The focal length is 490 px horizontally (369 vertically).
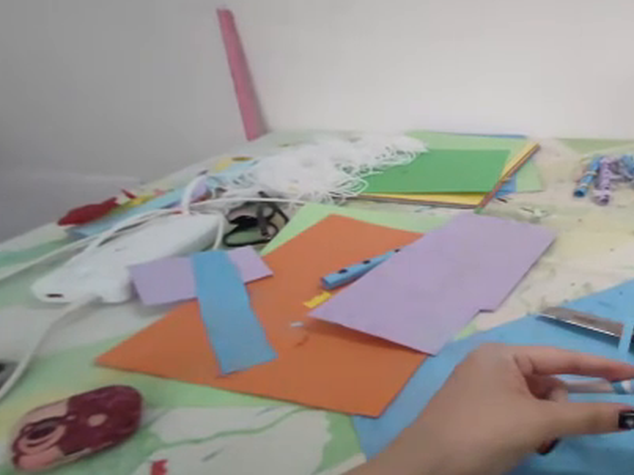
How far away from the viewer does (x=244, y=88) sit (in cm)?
100.6

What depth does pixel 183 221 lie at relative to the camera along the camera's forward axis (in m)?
0.632

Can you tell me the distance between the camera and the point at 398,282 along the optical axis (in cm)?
45.5

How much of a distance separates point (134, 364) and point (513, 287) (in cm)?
26.9

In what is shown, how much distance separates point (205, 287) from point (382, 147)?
355mm

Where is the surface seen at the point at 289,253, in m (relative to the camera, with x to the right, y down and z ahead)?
(-0.023, 0.020, 0.550)

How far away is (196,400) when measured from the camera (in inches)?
15.82

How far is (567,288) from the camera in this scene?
396mm

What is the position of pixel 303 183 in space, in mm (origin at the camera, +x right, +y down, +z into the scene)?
(-16, -86, 678)

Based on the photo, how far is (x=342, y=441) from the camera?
32.9 cm

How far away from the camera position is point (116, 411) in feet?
1.286

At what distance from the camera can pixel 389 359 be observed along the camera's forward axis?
14.76 inches

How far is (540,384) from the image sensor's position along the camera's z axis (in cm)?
24.0

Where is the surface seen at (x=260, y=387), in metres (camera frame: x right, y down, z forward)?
(-0.031, 0.130, 0.393)
